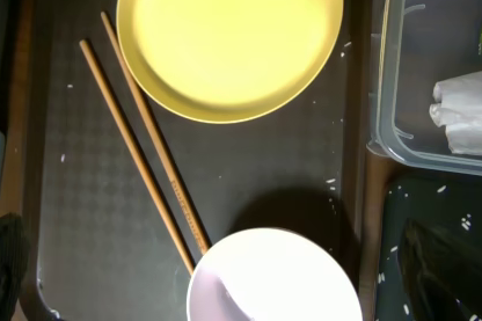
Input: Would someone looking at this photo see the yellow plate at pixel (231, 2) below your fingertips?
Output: No.
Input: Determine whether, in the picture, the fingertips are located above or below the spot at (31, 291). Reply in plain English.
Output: The fingertips appear above the spot at (31, 291) in the picture.
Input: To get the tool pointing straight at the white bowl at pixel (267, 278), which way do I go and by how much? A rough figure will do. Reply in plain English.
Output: Needs 5 centimetres right and 17 centimetres down to point at the white bowl at pixel (267, 278).
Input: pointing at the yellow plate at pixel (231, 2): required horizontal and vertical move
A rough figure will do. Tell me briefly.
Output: Move the gripper 2 centimetres right and 2 centimetres up.
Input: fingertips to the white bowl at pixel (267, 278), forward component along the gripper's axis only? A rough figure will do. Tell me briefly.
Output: The white bowl at pixel (267, 278) is 14 centimetres ahead.
